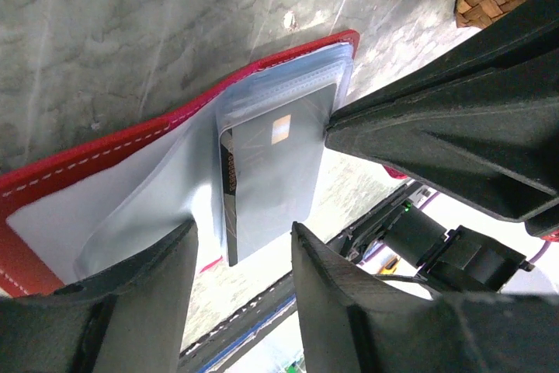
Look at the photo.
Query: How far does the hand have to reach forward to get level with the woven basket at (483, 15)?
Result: 121mm
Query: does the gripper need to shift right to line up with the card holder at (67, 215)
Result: no
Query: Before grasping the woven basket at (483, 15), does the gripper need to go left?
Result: no
